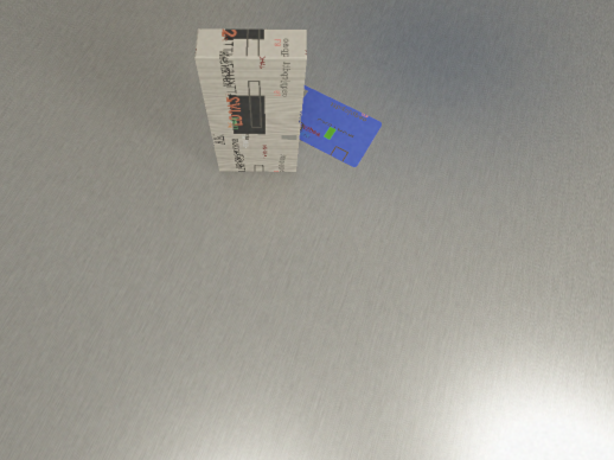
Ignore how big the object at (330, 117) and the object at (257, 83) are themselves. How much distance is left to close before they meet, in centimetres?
1.0
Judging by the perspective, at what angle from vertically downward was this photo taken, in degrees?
21
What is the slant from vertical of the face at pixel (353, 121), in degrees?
90
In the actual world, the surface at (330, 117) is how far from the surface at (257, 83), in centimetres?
14.5
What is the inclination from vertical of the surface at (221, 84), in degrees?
0
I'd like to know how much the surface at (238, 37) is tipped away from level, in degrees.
0
